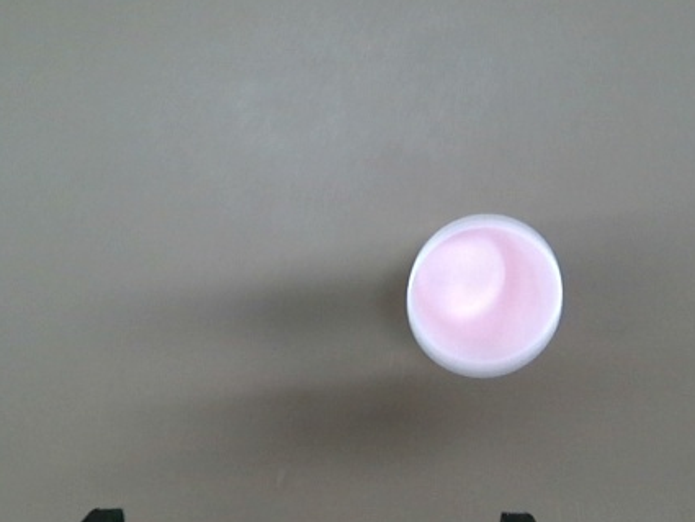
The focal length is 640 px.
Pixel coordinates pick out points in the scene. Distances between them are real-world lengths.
As the crow flies, the spot at (432, 12) to the spot at (499, 154) is 9.2 cm.
The depth of the spot at (154, 352) is 39.9 cm.
The 3D distance between the spot at (10, 241) and the spot at (465, 463) comes to 31.9 cm.
The camera is separated from the spot at (465, 463) by 40.6 cm.
The distance between the lens and the spot at (432, 12) is 37.6 cm.
